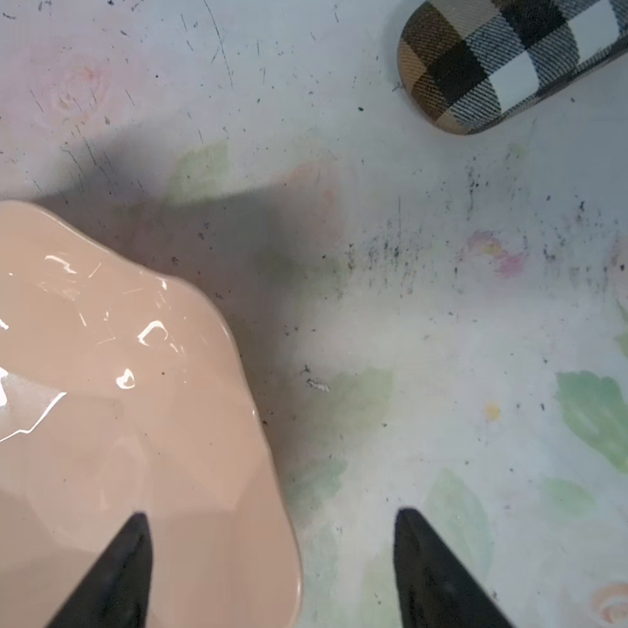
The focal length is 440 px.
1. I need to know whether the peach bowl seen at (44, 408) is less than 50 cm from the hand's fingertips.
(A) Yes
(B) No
(A)
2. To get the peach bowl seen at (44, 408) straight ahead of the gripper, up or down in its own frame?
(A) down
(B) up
(A)
